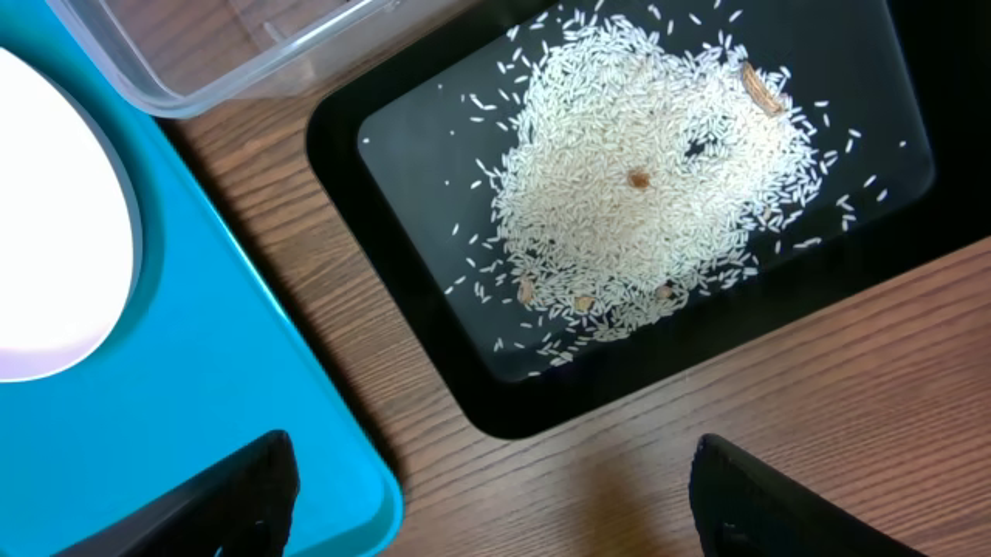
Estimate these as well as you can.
Question: The teal tray at (205,376) is on the left or the right of the end effector?
Answer: left

Question: How close are the fingertips to the black tray at (514,407), distance-wise? Round it.
Answer: 20 centimetres

Question: How far should the hand move laterally to line up with the white plate at (70,231)? Round it.
Answer: 23 centimetres left

